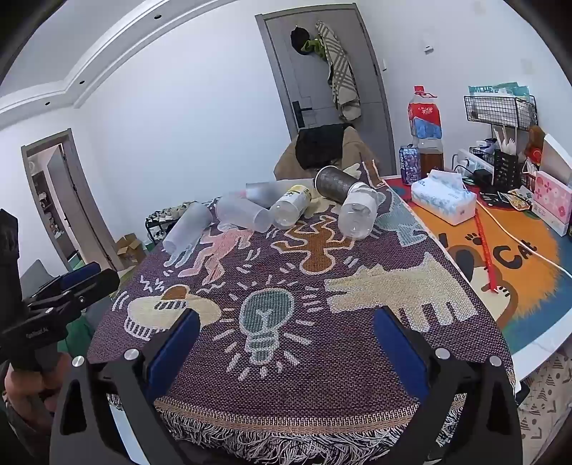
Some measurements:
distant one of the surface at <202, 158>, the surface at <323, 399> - the surface at <202, 158>
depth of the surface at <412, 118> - 492 mm
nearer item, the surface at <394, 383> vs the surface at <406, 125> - the surface at <394, 383>
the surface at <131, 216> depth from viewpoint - 2179 mm
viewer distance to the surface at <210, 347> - 259 mm
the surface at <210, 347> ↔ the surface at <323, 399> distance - 163 mm
